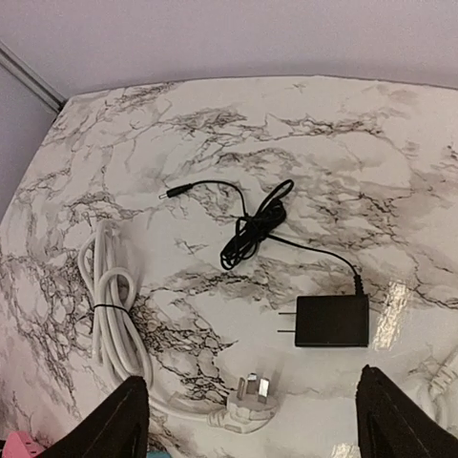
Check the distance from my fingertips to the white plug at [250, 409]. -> 11.9 cm
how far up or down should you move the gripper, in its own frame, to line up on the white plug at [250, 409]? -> down 10.4 cm
